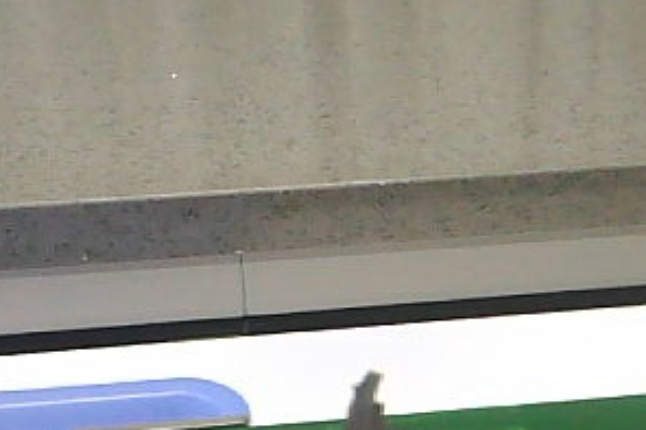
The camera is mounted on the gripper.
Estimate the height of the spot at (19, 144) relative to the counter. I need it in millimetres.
~0 millimeters
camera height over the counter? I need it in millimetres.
~254 millimeters
